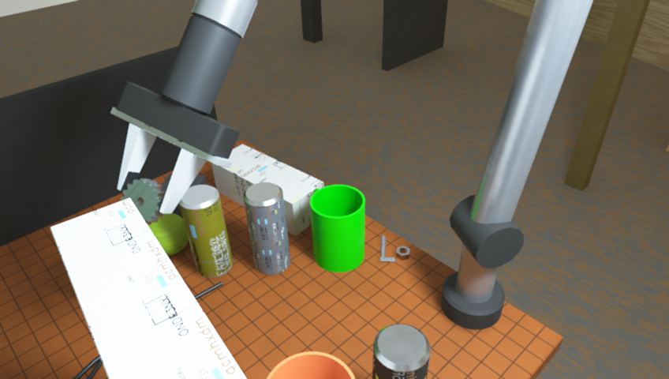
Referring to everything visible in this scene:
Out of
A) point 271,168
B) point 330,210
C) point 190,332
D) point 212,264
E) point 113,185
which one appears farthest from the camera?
point 113,185

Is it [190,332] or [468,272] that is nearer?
[190,332]

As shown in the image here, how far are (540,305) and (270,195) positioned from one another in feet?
3.755

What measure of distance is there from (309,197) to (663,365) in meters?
1.150

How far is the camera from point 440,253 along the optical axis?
1.684 metres

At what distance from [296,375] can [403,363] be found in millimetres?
114

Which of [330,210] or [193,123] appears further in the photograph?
[330,210]

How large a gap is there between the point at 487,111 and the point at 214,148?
7.526 ft

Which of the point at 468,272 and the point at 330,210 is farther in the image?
the point at 330,210

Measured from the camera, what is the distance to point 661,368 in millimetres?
1309

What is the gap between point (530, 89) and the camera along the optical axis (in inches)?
18.27

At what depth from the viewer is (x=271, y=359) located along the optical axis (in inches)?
23.88

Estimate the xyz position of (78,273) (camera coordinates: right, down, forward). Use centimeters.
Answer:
(-16.3, 5.3, 31.5)

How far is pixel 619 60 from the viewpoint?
1637 millimetres

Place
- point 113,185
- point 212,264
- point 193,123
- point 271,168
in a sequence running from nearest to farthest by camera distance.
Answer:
point 193,123 < point 212,264 < point 271,168 < point 113,185

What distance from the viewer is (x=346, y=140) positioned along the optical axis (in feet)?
7.557

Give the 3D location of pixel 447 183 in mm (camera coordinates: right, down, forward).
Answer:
(458, -24, 2008)

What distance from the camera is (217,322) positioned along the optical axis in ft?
2.149

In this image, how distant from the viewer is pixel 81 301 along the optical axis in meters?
0.296

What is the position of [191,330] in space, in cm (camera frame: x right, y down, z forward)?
(-8.0, 7.8, 27.6)

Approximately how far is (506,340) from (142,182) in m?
0.467

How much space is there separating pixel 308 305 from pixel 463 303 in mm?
205

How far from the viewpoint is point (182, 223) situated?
74.7 centimetres
